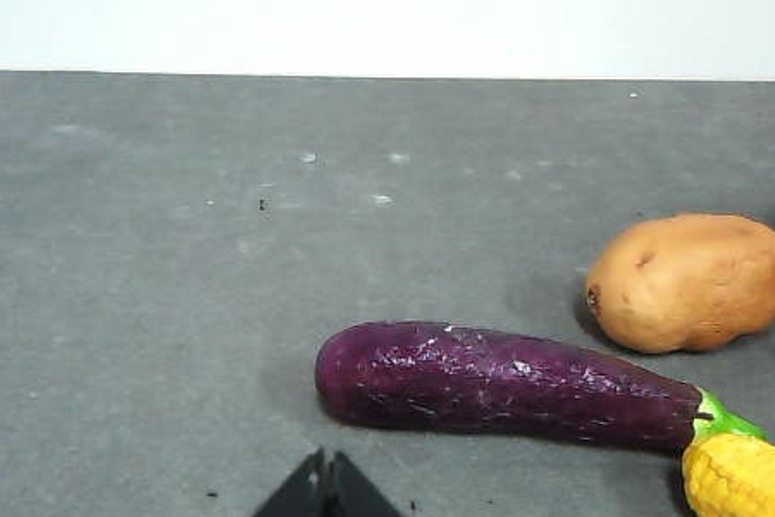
The forward distance from the fingertips along the gripper's pointing direction to the tan potato is 8.2 in.
The purple eggplant sits 6.9 in from the gripper's fingertips.
The arm's lateral step to align the jaws with the tan potato is 6.3 in to the right.
